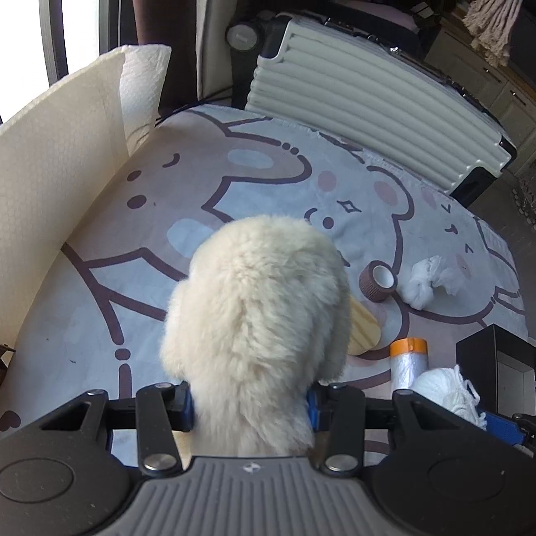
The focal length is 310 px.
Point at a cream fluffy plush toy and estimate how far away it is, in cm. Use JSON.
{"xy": [257, 324], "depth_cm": 11.0}
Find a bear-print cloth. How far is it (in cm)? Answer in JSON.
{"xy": [213, 166], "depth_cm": 39.1}
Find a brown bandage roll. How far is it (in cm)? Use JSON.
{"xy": [378, 281], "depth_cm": 33.7}
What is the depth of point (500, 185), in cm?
103.3
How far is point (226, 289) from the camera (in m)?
0.116
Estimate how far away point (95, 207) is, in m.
0.342
